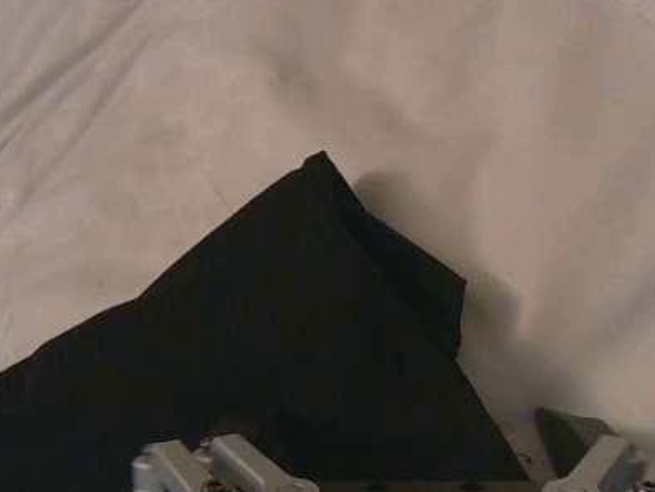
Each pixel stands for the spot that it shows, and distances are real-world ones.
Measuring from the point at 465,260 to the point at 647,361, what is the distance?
0.251ft

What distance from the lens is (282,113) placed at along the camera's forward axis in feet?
1.148

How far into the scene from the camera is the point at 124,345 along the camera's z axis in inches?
10.86

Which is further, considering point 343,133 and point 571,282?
point 343,133

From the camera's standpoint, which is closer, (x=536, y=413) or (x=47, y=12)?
(x=536, y=413)

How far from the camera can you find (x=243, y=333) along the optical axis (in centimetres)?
25.7

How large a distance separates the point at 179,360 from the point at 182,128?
175mm

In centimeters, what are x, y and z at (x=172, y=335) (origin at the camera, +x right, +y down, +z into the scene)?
(-6.3, 3.7, 27.0)

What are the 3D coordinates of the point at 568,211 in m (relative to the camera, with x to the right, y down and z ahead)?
(0.087, -0.013, 0.228)

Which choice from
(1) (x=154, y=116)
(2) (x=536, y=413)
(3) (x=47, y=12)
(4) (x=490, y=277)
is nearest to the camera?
(2) (x=536, y=413)

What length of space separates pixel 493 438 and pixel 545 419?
0.017 meters

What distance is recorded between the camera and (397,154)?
292mm

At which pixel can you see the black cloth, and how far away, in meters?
(187, 370), 0.260 meters

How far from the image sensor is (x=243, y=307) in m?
0.264

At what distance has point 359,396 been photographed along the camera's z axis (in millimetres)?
220

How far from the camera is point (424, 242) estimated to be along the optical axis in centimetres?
25.6

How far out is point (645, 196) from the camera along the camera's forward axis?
0.212 meters

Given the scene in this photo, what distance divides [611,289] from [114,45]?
465 millimetres
